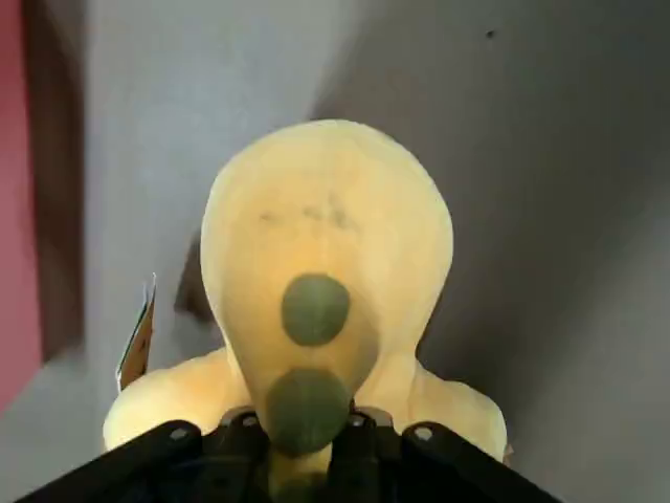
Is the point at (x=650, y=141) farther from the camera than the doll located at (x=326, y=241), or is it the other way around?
I'd go with the point at (x=650, y=141).
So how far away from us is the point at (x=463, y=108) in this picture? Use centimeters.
Around 21.8 cm.
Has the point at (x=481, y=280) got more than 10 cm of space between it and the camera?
yes
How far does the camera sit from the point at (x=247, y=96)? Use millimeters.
The camera is 224 mm from the point at (x=247, y=96).
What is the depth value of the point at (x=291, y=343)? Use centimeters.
About 11.5 cm.
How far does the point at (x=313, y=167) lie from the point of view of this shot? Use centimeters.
12.9 cm from the camera.
